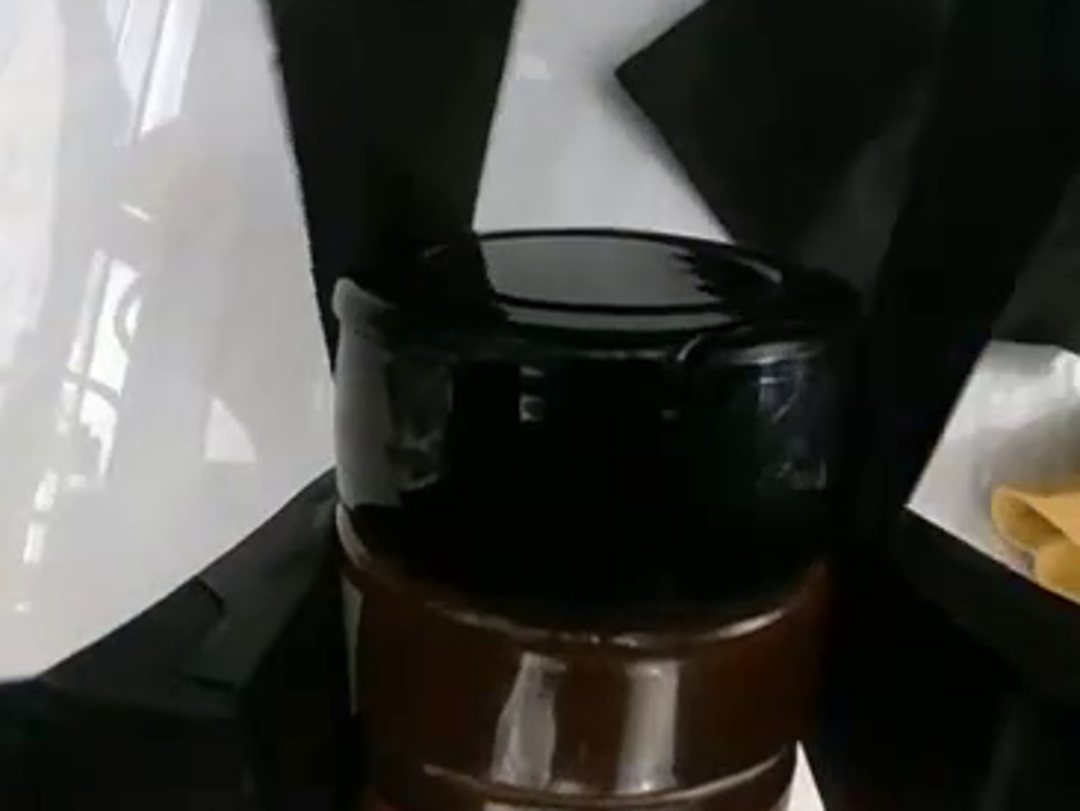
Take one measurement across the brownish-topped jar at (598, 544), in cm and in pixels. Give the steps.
Physical size ≈ 3.8 cm
Endpoints: (343, 544), (824, 544)
Size in the image = 824 - 343 = 481 px
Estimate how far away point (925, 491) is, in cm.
23.6
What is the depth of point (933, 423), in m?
0.076
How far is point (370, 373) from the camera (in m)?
0.074
